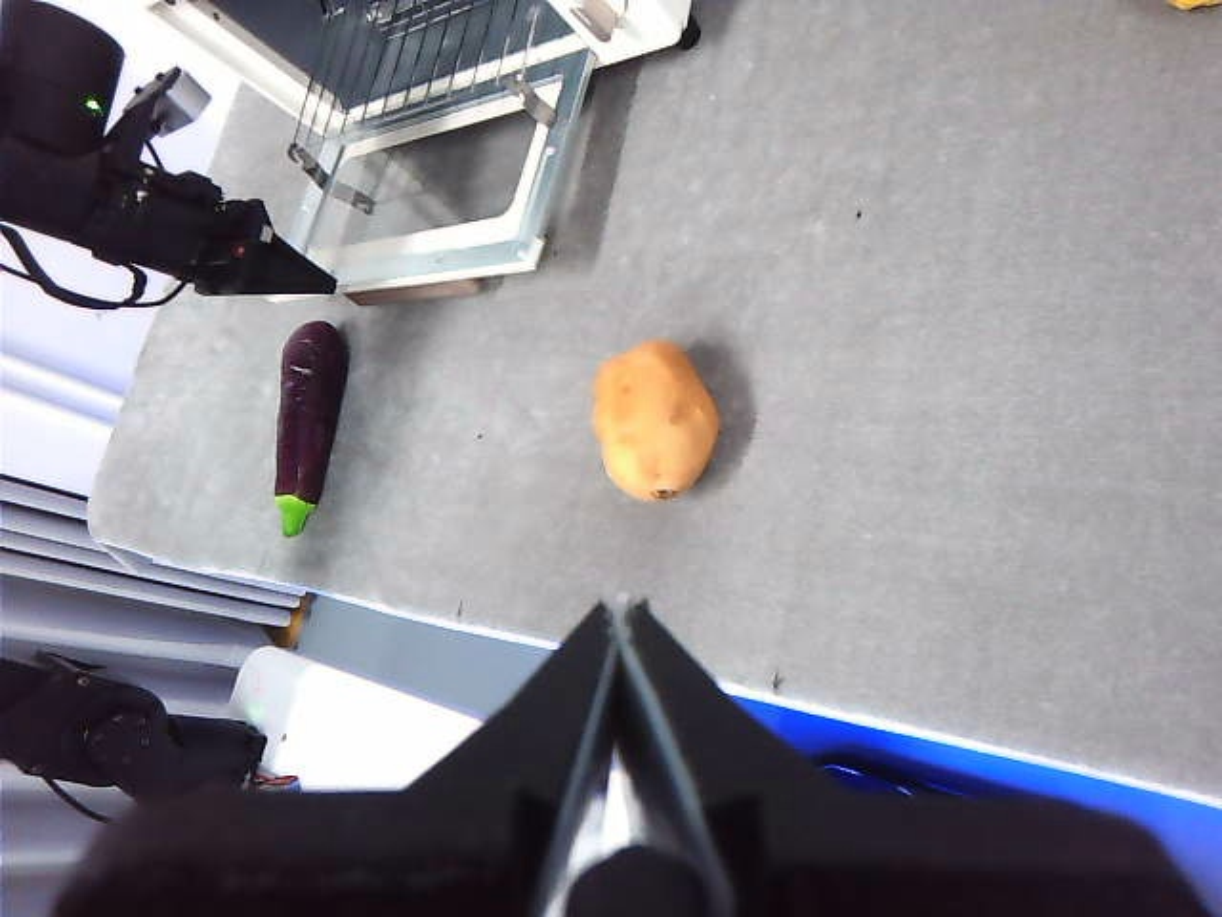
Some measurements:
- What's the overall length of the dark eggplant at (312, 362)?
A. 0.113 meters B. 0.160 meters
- B
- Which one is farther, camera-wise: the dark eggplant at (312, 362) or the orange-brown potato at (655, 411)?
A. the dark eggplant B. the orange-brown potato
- A
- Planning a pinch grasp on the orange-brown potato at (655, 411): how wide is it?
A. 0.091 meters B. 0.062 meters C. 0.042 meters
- B
